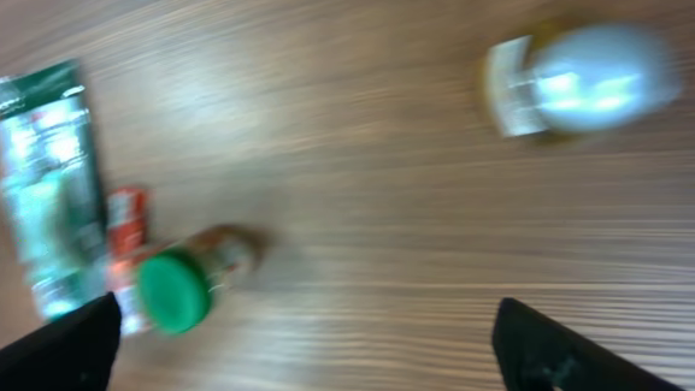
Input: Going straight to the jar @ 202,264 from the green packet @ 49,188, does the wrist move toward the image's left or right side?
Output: Right.
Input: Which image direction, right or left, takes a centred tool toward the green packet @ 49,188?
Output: Left.
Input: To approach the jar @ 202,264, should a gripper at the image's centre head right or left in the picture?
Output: Left.
